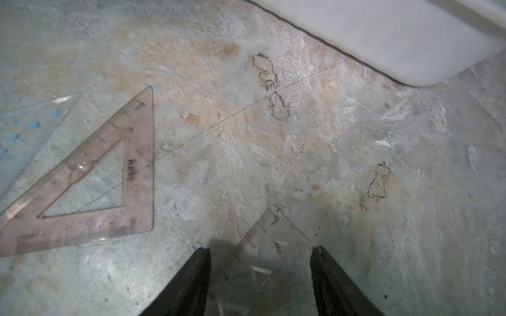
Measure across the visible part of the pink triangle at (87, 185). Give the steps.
Physical span ≈ 5.4 cm
Edges: (64, 159), (130, 234)
Span in pixels = √((130 - 64)² + (234 - 159)²) = 100 px
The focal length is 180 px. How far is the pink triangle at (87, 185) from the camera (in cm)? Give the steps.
Distance = focal length · physical span / span in pixels = 180 · 5.4 / 100 = 9.7 cm
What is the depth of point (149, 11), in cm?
13.2
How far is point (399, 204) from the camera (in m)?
0.128
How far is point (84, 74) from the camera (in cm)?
11.2
